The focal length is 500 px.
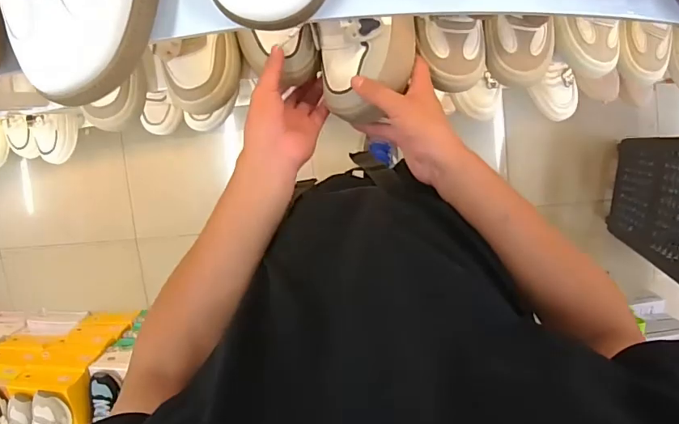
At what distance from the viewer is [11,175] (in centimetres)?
148.6

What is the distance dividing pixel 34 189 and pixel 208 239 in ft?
4.50

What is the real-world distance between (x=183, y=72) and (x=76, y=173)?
1.14 m

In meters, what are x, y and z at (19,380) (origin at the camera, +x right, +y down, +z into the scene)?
(-0.852, 0.454, 1.090)

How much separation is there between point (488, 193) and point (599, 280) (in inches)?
5.28

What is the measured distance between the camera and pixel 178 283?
0.45 meters

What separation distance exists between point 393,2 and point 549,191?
54.22 inches

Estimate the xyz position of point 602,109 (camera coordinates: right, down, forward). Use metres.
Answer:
(0.877, -0.337, 1.476)

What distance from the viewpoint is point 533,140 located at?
1.45 m

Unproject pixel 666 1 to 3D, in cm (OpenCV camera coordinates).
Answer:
(23.3, -14.7, 27.4)

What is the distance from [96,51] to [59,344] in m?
1.35

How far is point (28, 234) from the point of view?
5.032 ft

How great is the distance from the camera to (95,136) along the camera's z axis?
1.43 m

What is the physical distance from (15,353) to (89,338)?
24.7 centimetres

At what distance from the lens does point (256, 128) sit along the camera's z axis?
510 millimetres

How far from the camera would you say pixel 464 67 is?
548 mm

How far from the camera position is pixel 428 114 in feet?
1.61

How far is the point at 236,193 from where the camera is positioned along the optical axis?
481 mm
